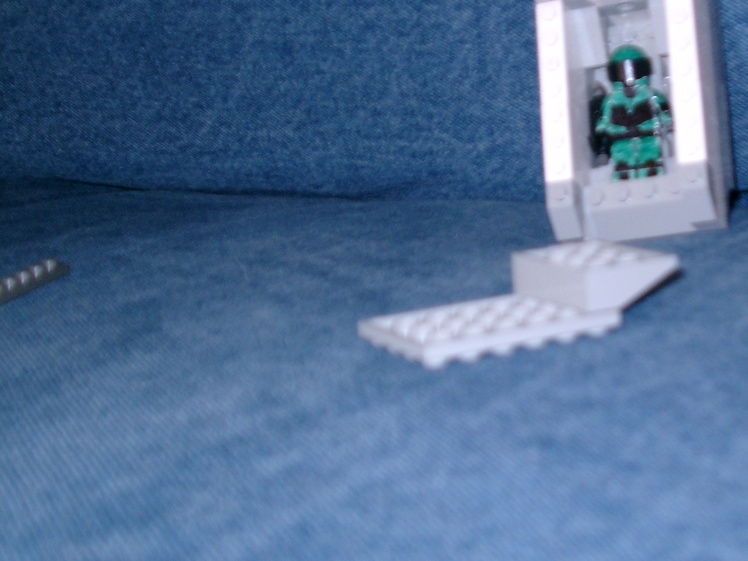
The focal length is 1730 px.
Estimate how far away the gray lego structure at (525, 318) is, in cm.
38.3
